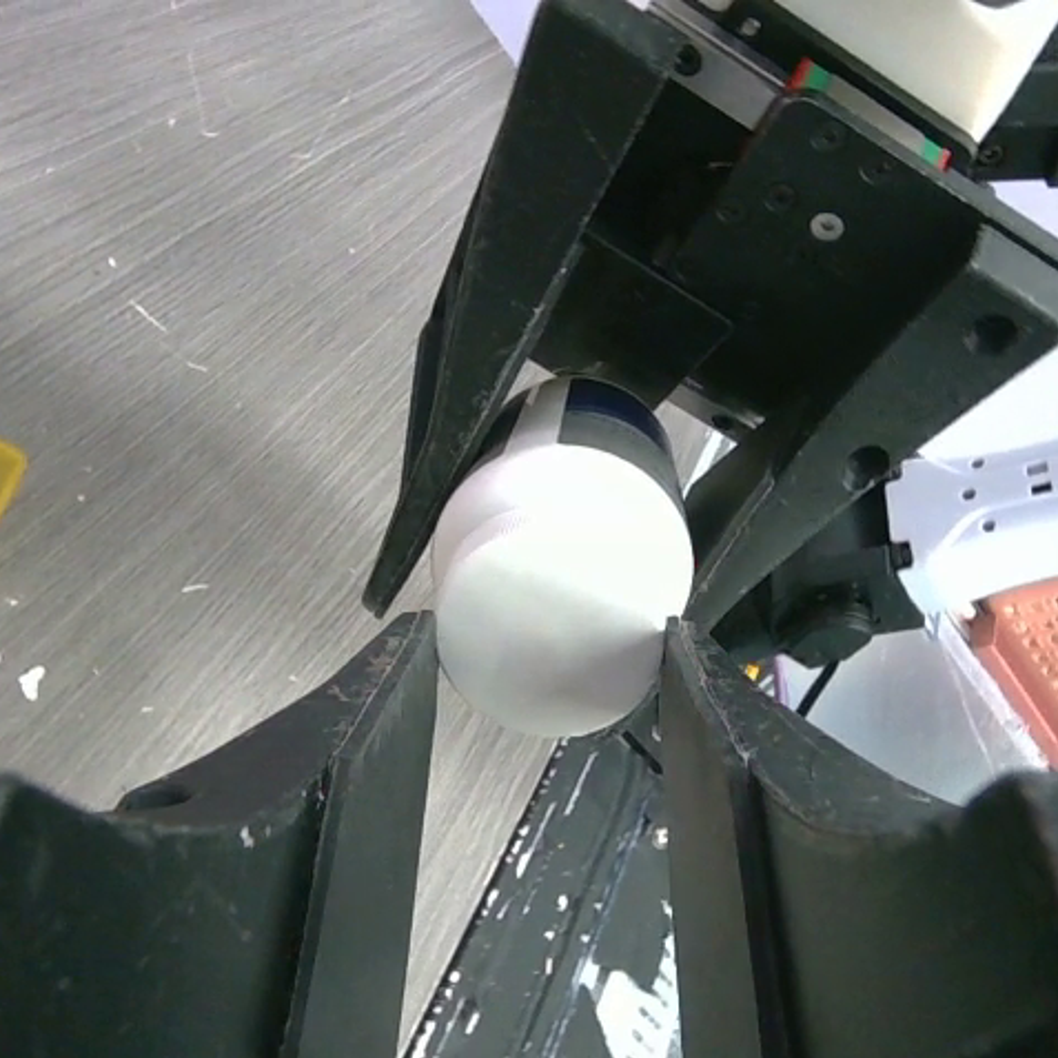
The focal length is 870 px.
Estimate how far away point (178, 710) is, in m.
0.31
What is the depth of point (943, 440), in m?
0.71
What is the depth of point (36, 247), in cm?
32.5
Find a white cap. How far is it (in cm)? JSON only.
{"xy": [564, 564], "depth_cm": 13.8}
